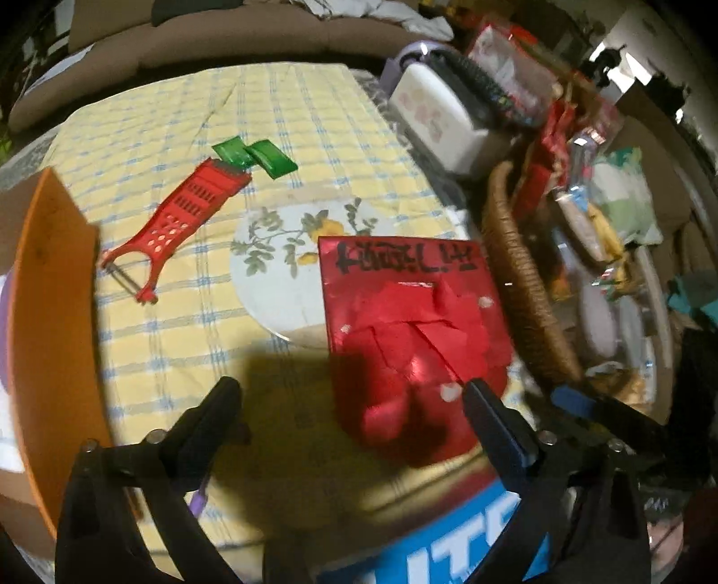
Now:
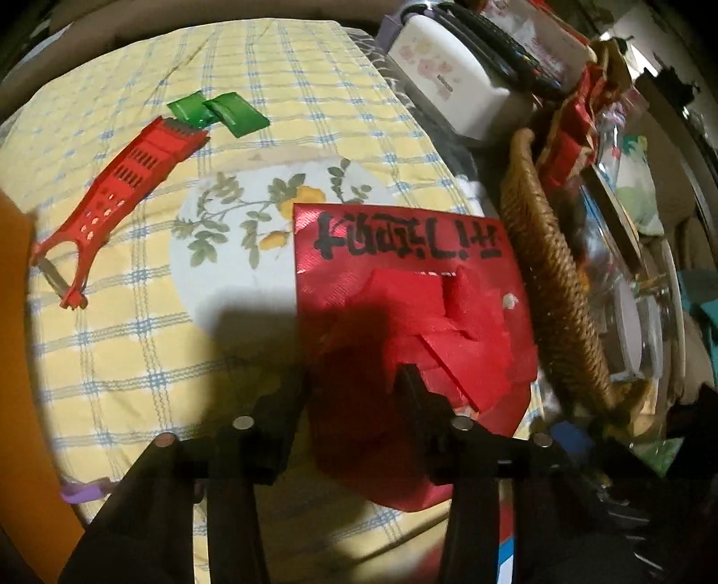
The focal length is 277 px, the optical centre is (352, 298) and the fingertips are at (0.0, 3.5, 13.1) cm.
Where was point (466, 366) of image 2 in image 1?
[452, 351]
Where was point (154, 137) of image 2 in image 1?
[206, 174]
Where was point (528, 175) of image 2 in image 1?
[499, 203]
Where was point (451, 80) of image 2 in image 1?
[440, 125]
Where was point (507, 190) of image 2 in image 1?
[486, 215]
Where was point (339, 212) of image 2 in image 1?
[352, 241]
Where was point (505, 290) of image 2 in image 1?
[481, 294]
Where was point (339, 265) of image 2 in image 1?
[354, 278]
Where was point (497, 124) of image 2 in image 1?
[479, 160]
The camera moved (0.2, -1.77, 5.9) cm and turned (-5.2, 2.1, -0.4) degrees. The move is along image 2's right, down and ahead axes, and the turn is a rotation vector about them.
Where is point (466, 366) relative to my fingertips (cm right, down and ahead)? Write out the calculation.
In image 1: (452, 351)
Lens distortion: too large to triangulate
Depth by eye ≈ 12.8 cm
Right of the camera ≈ 5.7 cm
Down from the camera ≈ 3.4 cm
Offset = (right, down, depth) − fingertips = (5.7, 3.4, 12.8) − (0.0, 3.5, 13.1) = (5.7, -0.1, -0.3) cm
If I closed now, would that point be between the fingertips? no
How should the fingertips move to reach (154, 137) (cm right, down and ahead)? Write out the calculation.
In image 1: (206, 174)
Lens distortion: too large to triangulate
Depth by eye ≈ 13.3 cm
Right of the camera ≈ -14.0 cm
Down from the camera ≈ -11.4 cm
Offset = (right, down, depth) − fingertips = (-14.0, -11.4, 13.3) − (0.0, 3.5, 13.1) = (-14.0, -14.9, 0.2) cm
If I closed now, would that point be between the fingertips? no
